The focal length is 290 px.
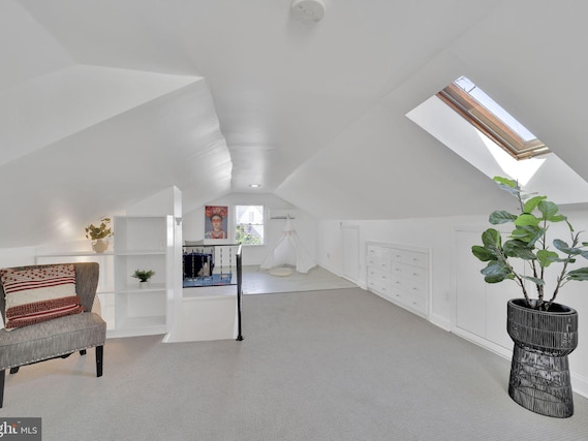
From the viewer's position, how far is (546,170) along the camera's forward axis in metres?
2.14

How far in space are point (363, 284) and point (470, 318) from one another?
2575mm

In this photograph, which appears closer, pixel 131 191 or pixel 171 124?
pixel 171 124

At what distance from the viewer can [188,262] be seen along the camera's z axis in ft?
20.1

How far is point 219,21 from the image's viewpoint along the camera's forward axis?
127 centimetres

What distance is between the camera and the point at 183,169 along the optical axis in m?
3.50

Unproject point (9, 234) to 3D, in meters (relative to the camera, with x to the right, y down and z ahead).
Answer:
(-2.41, 0.12, 2.48)

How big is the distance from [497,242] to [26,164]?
3.04 meters

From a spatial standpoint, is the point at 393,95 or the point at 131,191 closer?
the point at 393,95

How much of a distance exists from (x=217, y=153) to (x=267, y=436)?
2958 millimetres

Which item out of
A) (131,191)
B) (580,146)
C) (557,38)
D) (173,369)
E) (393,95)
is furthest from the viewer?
(131,191)

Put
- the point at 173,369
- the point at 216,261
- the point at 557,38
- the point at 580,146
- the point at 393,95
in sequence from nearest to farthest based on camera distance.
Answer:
the point at 557,38
the point at 580,146
the point at 393,95
the point at 173,369
the point at 216,261

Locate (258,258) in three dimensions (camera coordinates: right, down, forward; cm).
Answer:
(-108, 118, 883)

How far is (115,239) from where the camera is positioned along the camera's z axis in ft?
11.5

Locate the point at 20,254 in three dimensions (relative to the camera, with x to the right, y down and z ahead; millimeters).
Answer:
(-2754, 344, 2939)

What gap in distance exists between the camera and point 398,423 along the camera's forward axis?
179 centimetres

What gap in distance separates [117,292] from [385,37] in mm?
3731

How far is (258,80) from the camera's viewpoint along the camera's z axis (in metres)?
1.80

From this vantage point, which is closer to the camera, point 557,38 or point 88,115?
point 557,38

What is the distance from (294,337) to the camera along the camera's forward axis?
3.24m

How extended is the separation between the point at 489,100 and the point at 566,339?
5.59 feet

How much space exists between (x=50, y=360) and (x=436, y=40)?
158 inches

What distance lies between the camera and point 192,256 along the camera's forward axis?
6.09 metres
